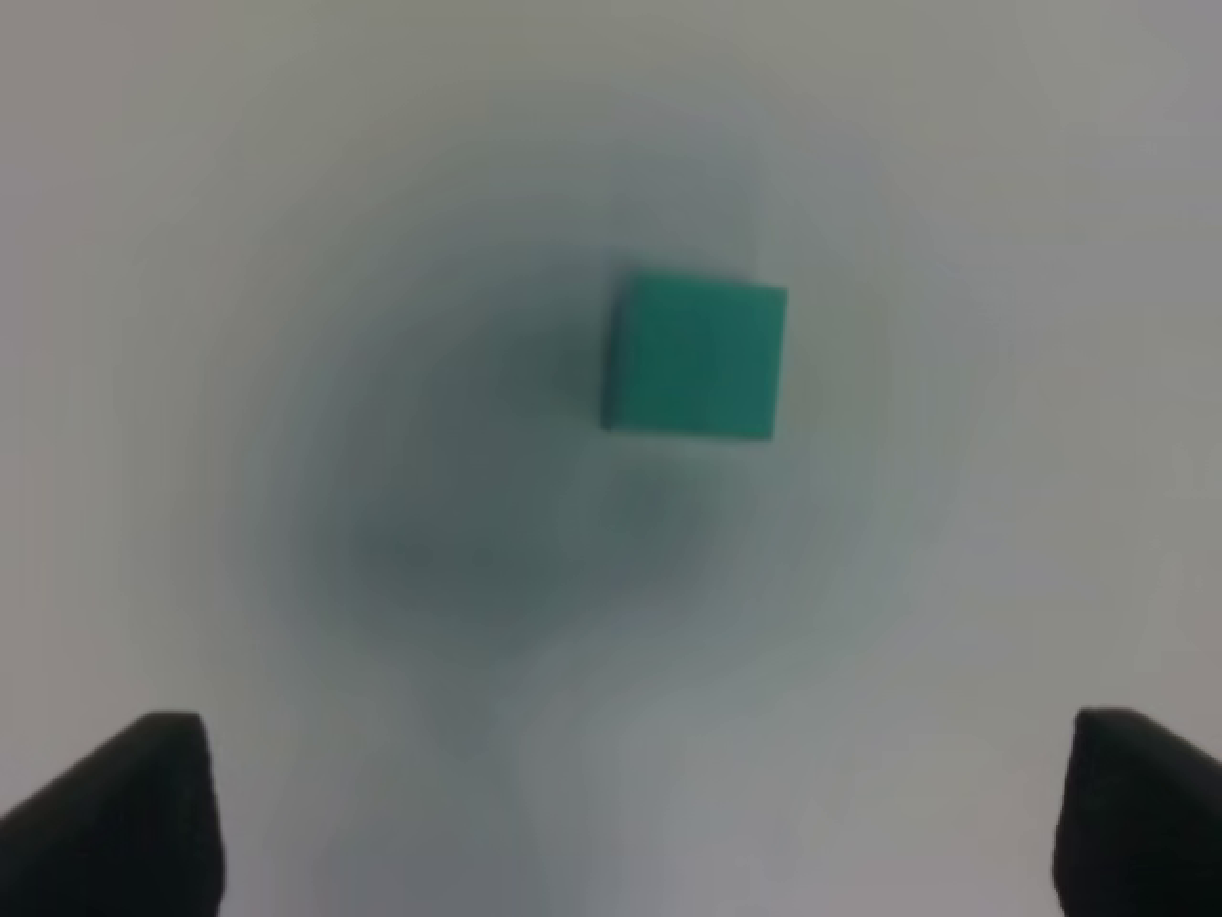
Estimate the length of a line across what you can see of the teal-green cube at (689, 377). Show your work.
Real size ≈ 4.2 cm
Edge pixels: (684, 434), (700, 276)
Apparent size = √((700 − 684)² + (434 − 276)²) = 159 px
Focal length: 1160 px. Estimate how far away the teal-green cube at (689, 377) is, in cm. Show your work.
Distance = focal length × real size ÷ apparent size = 1160 × 4.2 ÷ 159 = 30.6 cm
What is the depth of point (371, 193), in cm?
33.9
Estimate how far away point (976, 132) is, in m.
0.355
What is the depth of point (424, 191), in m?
0.341
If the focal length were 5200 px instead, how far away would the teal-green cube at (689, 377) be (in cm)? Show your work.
Distance = focal length × real size ÷ apparent size = 5200 × 4.2 ÷ 159 = 137.4 cm
